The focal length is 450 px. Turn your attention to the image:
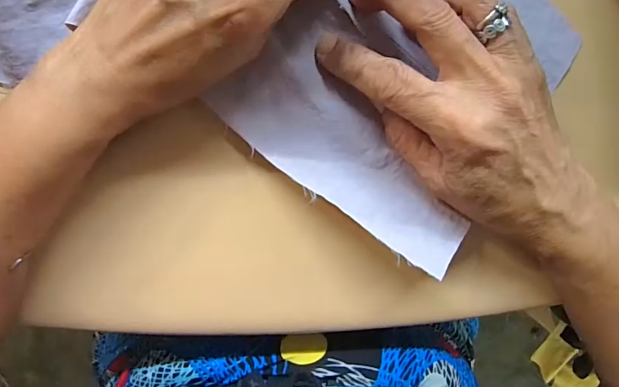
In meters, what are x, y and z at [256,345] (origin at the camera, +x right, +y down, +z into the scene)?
(-0.030, 0.089, 0.248)

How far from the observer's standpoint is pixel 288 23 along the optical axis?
0.609 ft

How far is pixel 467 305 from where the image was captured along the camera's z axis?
222 millimetres

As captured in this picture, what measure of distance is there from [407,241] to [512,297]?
0.085m

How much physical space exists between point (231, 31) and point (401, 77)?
66 mm

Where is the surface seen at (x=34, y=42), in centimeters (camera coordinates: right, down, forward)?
(-12.7, -7.1, 16.9)

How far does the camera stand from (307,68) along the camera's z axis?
190 millimetres

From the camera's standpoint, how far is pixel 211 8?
134mm

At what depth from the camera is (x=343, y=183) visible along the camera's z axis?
0.195m

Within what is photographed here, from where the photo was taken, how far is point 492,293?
22.1 cm

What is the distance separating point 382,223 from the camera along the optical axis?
18.8 cm

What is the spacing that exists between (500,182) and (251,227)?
11.1 cm

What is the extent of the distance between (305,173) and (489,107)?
0.082 meters

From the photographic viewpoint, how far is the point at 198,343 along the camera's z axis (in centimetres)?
25.3

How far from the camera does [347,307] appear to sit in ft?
0.709

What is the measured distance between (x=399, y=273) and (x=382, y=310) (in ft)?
0.069

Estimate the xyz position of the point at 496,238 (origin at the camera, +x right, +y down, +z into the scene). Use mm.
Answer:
(97, 23, 215)
